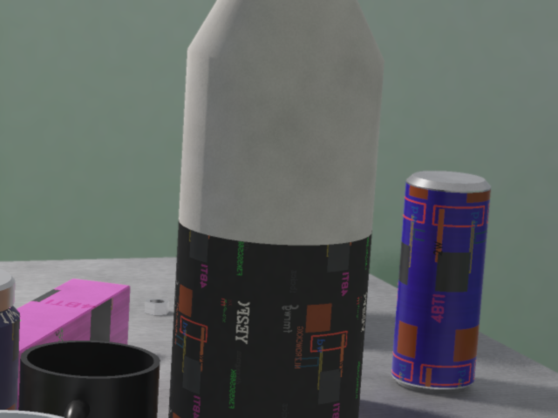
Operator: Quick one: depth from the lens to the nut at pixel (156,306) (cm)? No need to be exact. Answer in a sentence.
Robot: Its depth is about 124 centimeters.
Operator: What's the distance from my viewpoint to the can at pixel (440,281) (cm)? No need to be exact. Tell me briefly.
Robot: 107 centimeters or so.
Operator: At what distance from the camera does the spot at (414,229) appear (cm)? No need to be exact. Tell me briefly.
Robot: 108 centimeters.
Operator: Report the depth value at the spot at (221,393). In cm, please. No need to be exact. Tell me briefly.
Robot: About 77 centimeters.
